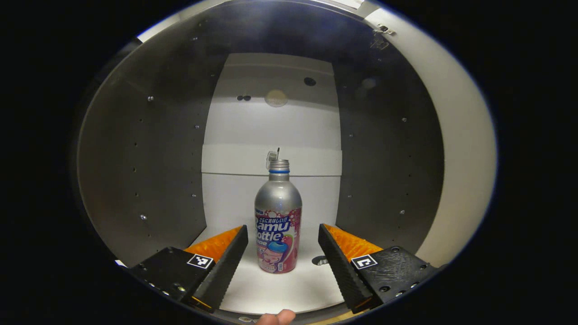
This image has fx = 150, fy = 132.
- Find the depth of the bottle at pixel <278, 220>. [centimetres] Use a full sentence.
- The depth of the bottle at pixel <278, 220> is 15.8 centimetres.
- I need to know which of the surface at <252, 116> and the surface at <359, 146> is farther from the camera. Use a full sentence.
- Comparing how far the surface at <252, 116> and the surface at <359, 146> are from the camera, the farther is the surface at <252, 116>.
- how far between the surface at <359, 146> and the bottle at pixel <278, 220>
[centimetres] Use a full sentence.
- The distance separating the surface at <359, 146> and the bottle at pixel <278, 220> is roughly 21.6 centimetres.
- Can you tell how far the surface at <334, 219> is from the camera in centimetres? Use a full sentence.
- The distance between the camera and the surface at <334, 219> comes out to 31.9 centimetres.
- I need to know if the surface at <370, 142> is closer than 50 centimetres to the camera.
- Yes.
